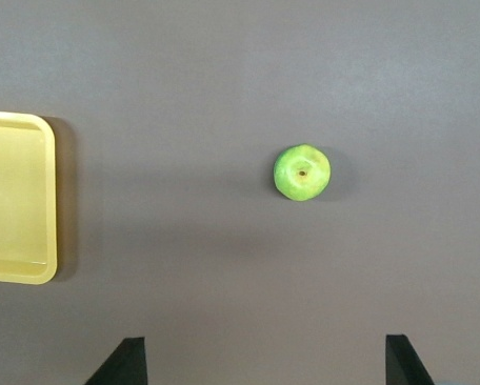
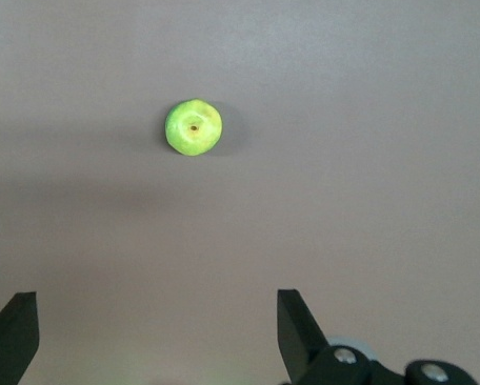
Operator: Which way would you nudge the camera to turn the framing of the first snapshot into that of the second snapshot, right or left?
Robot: Right
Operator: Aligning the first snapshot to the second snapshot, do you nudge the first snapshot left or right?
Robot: Left
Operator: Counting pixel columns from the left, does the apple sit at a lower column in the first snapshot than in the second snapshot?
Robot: No
